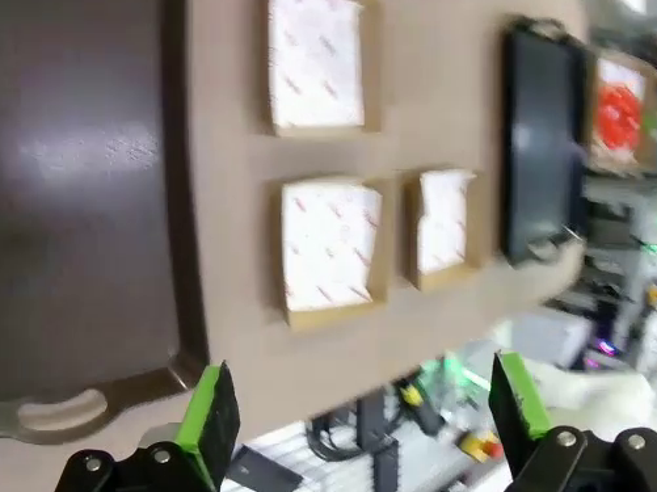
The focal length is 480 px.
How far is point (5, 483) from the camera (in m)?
0.298
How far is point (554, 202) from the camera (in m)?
0.825
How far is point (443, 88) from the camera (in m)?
0.588
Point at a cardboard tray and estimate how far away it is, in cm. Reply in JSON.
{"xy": [373, 9], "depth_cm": 47.9}
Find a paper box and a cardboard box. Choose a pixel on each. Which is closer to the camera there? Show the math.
Paper box: pixel (323, 29), depth ≈ 45.4 cm
Cardboard box: pixel (430, 278), depth ≈ 61.2 cm
Comparison: 45.4 < 61.2
Answer: paper box
